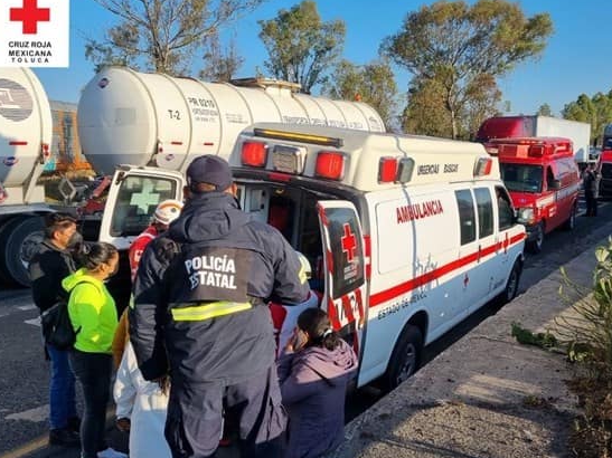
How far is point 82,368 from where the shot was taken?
359cm

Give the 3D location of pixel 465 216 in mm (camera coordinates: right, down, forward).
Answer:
(1685, -135, 6082)

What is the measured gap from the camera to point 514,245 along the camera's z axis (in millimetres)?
7716

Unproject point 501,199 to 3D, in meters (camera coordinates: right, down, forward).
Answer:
(2.46, -0.37, 7.23)

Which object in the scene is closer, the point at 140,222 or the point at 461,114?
the point at 140,222

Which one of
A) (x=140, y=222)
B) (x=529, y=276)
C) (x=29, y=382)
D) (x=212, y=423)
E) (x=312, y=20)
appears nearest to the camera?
(x=212, y=423)

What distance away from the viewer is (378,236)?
437cm

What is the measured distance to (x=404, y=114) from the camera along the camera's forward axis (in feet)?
110

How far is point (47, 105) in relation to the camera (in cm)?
937

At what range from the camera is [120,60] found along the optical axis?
73.1 ft

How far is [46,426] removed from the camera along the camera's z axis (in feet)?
14.8

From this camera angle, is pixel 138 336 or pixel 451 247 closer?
pixel 138 336

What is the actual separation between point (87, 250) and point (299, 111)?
33.6 ft

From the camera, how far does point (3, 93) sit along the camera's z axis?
8710 mm

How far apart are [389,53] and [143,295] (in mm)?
37157

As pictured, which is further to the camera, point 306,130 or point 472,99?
point 472,99

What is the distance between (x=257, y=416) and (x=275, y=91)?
11456mm

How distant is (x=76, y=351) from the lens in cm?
358

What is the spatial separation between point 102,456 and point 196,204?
7.47 ft

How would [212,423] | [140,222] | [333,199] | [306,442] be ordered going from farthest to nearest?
[140,222] → [333,199] → [306,442] → [212,423]

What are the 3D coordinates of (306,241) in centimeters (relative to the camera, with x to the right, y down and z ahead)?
(0, 13, 578)

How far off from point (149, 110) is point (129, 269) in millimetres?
5788

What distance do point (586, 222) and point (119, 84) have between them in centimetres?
1396
